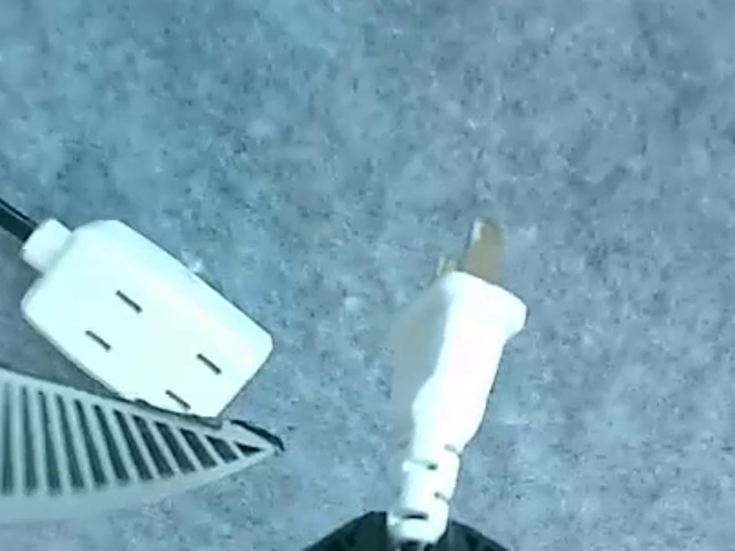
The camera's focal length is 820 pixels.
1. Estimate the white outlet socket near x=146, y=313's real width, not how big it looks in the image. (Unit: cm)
3.3 centimeters
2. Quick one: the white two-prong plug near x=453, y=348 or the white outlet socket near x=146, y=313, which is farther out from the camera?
the white outlet socket
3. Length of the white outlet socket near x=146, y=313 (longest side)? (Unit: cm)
5.8 centimeters
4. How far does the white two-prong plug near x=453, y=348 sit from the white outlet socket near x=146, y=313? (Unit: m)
0.096 meters
